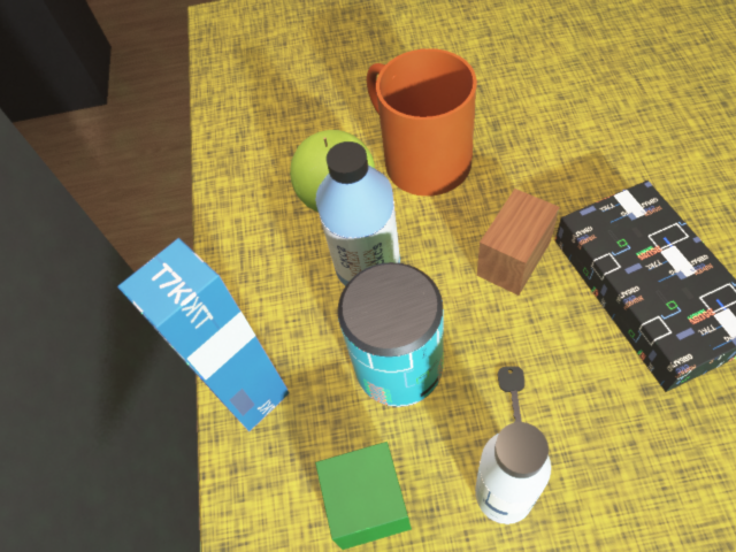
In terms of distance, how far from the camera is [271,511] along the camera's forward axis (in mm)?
483

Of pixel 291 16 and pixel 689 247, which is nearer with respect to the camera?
pixel 689 247

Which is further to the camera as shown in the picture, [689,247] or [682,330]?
[689,247]

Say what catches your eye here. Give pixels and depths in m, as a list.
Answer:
- box (661, 285): 0.502 m
- key (512, 386): 0.509 m
- can (393, 332): 0.427 m
- bottle (357, 212): 0.477 m

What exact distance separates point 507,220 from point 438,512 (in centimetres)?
23.9

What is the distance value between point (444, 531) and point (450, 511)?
0.050ft

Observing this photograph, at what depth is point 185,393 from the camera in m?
1.48

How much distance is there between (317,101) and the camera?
0.70 m

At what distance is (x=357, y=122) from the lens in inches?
26.73

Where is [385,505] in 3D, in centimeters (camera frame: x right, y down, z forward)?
(1.2, 15.4, 42.5)

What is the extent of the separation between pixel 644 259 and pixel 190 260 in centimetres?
36.1

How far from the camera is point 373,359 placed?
432mm

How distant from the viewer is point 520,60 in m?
0.70

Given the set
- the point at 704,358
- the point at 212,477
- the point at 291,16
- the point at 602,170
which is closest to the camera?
the point at 704,358

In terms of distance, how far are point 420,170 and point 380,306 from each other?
19.5 cm

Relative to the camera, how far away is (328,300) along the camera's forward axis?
1.874 feet

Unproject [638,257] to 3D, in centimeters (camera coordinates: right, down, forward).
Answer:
(22.3, -1.6, 51.8)

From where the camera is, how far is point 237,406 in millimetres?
475
